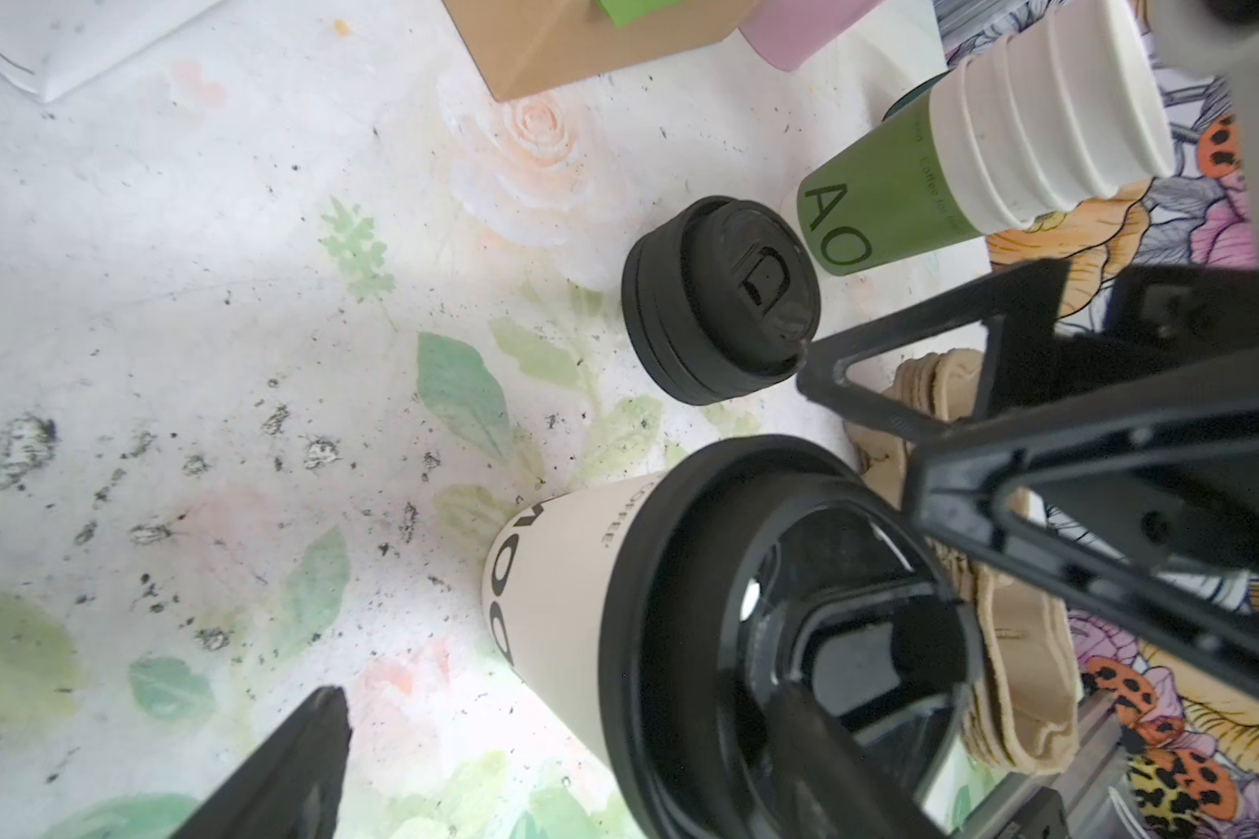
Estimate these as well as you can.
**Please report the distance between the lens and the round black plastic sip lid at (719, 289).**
About 231 millimeters from the camera.

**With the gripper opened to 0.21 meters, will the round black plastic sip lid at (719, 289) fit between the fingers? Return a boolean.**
true

